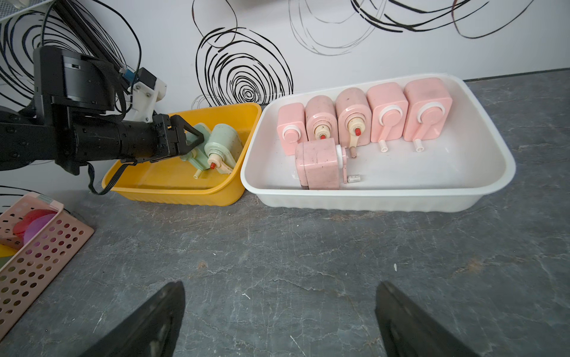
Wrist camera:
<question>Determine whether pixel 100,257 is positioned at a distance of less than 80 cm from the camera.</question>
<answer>yes</answer>
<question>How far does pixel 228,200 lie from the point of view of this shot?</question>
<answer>37.4 cm</answer>
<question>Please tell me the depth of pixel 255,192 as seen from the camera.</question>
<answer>30.2 cm</answer>
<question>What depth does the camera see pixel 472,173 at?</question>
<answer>28.0 cm</answer>
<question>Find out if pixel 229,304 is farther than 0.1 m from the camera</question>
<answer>yes</answer>
